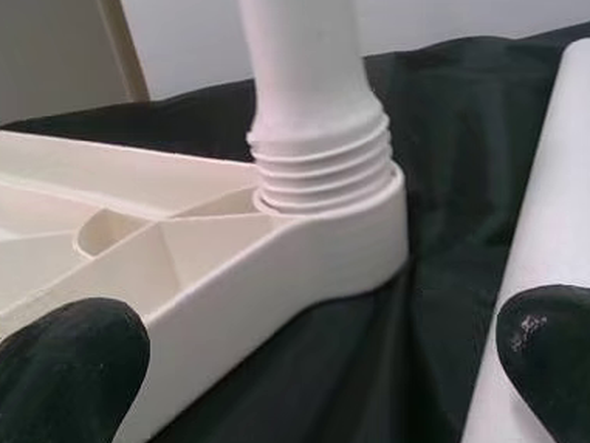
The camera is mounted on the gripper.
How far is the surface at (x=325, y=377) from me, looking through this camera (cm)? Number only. 16.6
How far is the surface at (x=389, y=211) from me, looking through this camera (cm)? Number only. 19.1
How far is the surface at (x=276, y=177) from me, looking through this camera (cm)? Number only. 18.8
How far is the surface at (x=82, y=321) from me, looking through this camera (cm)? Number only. 8.5
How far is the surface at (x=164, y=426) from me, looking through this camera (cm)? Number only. 15.3
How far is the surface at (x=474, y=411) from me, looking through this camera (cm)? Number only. 11.4
